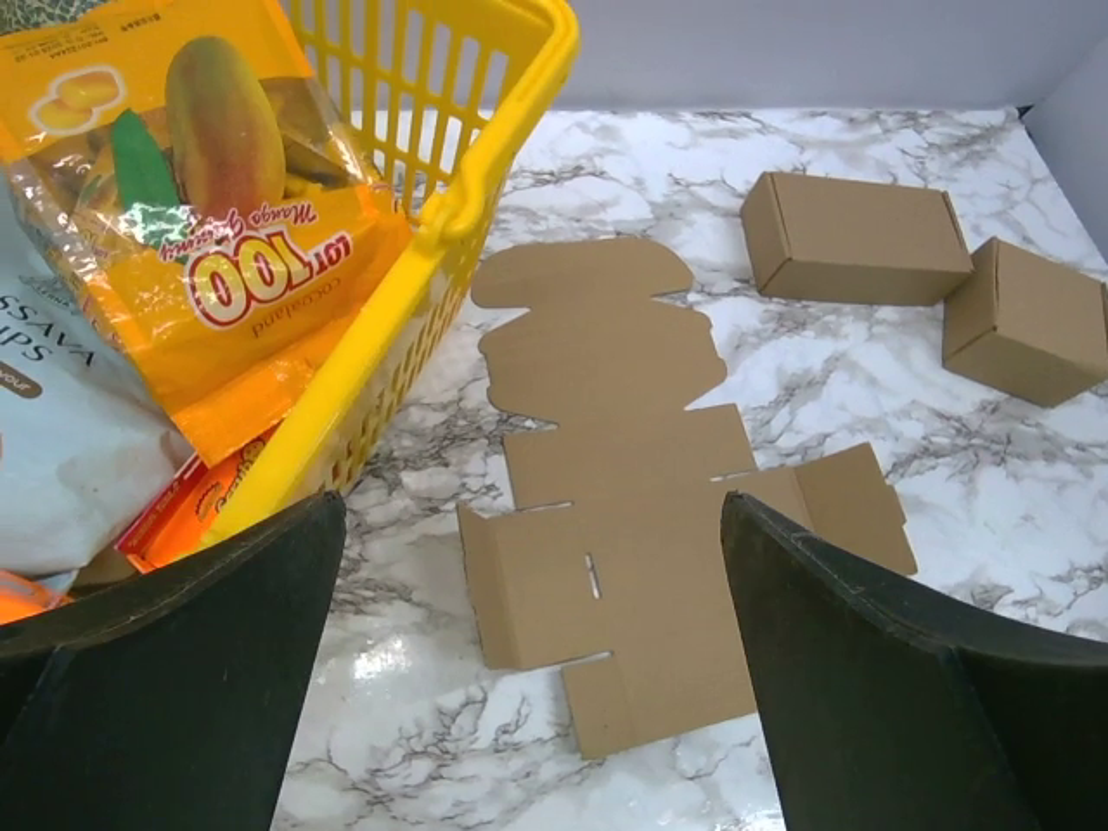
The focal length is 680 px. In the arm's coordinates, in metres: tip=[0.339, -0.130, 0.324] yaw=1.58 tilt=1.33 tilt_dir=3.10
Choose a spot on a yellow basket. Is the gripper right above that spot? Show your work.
Yellow basket: pixel (425, 78)
Spot straight below the gripper: (448, 665)
Gap right in the picture ≈ -0.044 m
Gap up in the picture ≈ 0.282 m
Picture right, in the arm's axes = (cos(yaw), sin(yaw)) = (cos(1.58), sin(1.58)) = (-0.009, 1.000)
Picture up, in the arm's axes = (-sin(yaw), cos(yaw)) = (-1.000, -0.009)
Move = gap right · picture right + gap up · picture up = -0.044 · (-0.009, 1.000) + 0.282 · (-1.000, -0.009) = (-0.282, -0.047) m
Goal = tip + move = (0.339, -0.130) + (-0.282, -0.047) = (0.057, -0.177) m
Distance to move = √((-0.282)² + (-0.047)²) = 0.286 m
Lined up (within 0.02 m)? 0.286 ≥ 0.02, so no
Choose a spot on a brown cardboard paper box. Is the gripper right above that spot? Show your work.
Brown cardboard paper box: pixel (601, 570)
Spot straight below the gripper: (448, 665)
Gap right in the picture ≈ 0.099 m
Gap up in the picture ≈ 0.064 m
Picture right, in the arm's axes = (cos(yaw), sin(yaw)) = (cos(1.58), sin(1.58)) = (-0.009, 1.000)
Picture up, in the arm's axes = (-sin(yaw), cos(yaw)) = (-1.000, -0.009)
Move = gap right · picture right + gap up · picture up = 0.099 · (-0.009, 1.000) + 0.064 · (-1.000, -0.009) = (-0.065, 0.098) m
Goal = tip + move = (0.339, -0.130) + (-0.065, 0.098) = (0.274, -0.032) m
Distance to move = √((-0.065)² + 0.098²) = 0.118 m
Lined up (within 0.02 m)? 0.118 ≥ 0.02, so no
